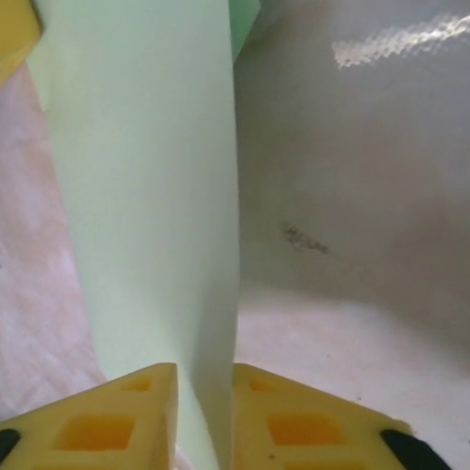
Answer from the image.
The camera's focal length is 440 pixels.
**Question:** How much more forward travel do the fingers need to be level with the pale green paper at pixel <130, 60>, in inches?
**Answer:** Still 2.0 inches.

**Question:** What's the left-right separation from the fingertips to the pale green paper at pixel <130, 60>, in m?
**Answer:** 0.018 metres to the left, roughly.

